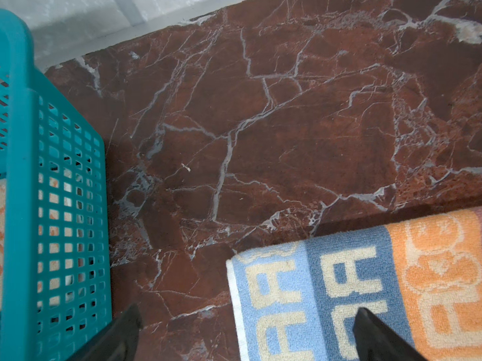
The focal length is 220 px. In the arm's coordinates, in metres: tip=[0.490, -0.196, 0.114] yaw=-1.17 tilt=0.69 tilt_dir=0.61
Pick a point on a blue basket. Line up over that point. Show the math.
Blue basket: pixel (9, 130)
Spot straight below the gripper: (262, 285)
Gap right in the picture ≈ -0.133 m
Gap up in the picture ≈ 0.090 m
Picture right, in the arm's axes = (cos(yaw), sin(yaw)) = (cos(-1.17), sin(-1.17)) = (0.390, -0.921)
Picture up, in the arm's axes = (-sin(yaw), cos(yaw)) = (0.921, 0.390)
Move = gap right × picture right + gap up × picture up = -0.133 × (0.390, -0.921) + 0.090 × (0.921, 0.390) = (0.031, 0.158) m
New position = tip + move = (0.490, -0.196) + (0.031, 0.158) = (0.521, -0.038) m
Length of the move = √(0.031² + 0.158²) = 0.161 m
Already lined up (within 0.02 m)? 0.161 ≥ 0.02, so no
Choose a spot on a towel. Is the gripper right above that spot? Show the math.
Towel: pixel (457, 277)
Spot straight below the gripper: (262, 285)
Gap right in the picture ≈ 0.146 m
Gap up in the picture ≈ 0.008 m
Picture right, in the arm's axes = (cos(yaw), sin(yaw)) = (cos(-1.17), sin(-1.17)) = (0.390, -0.921)
Picture up, in the arm's axes = (-sin(yaw), cos(yaw)) = (0.921, 0.390)
Move = gap right × picture right + gap up × picture up = 0.146 × (0.390, -0.921) + 0.008 × (0.921, 0.390) = (0.064, -0.131) m
New position = tip + move = (0.490, -0.196) + (0.064, -0.131) = (0.554, -0.327) m
Length of the move = √(0.064² + (-0.131)²) = 0.146 m
Lined up (within 0.02 m)? 0.146 ≥ 0.02, so no
